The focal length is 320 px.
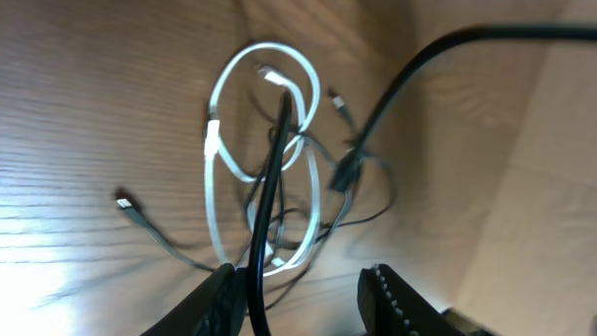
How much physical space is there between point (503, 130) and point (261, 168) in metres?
0.626

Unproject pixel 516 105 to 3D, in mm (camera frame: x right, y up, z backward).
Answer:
(478, 136, -685)

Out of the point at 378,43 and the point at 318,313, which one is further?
the point at 318,313

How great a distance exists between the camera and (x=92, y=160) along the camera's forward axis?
18.7cm

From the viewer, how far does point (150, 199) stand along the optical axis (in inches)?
8.53

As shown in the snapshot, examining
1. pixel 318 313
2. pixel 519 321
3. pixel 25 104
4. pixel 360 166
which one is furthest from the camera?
pixel 519 321

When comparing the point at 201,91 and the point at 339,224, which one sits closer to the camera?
the point at 201,91

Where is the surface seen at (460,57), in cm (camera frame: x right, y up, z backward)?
(23.1, 15.7, -44.8)

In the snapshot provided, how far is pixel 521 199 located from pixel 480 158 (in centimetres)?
23.1

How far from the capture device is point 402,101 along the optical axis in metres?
0.382

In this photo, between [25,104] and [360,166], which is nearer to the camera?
[25,104]

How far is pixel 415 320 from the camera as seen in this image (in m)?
0.063

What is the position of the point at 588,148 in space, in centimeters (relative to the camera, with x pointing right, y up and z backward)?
(62.5, 4.2, -66.8)

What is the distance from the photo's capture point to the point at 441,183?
53.6cm

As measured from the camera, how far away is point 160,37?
0.628 ft

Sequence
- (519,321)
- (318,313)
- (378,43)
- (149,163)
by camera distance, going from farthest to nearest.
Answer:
1. (519,321)
2. (318,313)
3. (378,43)
4. (149,163)

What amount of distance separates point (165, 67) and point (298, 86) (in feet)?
0.362

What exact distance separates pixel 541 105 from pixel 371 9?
654 mm

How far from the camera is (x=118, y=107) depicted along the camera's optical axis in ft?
0.618

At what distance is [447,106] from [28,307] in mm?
499

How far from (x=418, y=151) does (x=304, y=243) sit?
0.219 metres

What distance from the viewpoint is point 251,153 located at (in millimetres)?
260

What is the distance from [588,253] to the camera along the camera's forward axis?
2.173ft
